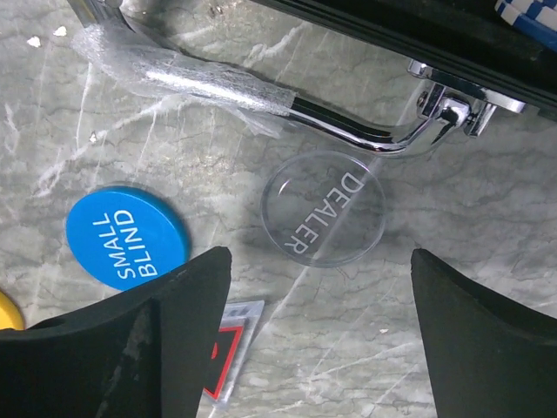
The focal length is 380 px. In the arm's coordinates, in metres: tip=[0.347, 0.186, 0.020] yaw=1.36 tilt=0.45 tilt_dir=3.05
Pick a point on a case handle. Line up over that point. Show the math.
Case handle: at (218, 80)
Going straight down, the gripper lands at: (321, 240)
Gap right in the image ≈ -0.031 m
Gap up in the image ≈ 0.066 m
Image right, in the arm's axes = (cos(yaw), sin(yaw)) = (cos(1.36), sin(1.36)) = (0.209, 0.978)
Image up, in the arm's axes = (-sin(yaw), cos(yaw)) = (-0.978, 0.209)
Move = gap right × image right + gap up × image up = -0.031 × (0.209, 0.978) + 0.066 × (-0.978, 0.209) = (-0.071, -0.017) m
Goal = tip + move = (0.347, 0.186) + (-0.071, -0.017) = (0.276, 0.169) m
Length of the move = √((-0.071)² + (-0.017)²) = 0.073 m
Lined up already (within 0.02 m)? 0.073 ≥ 0.02, so no
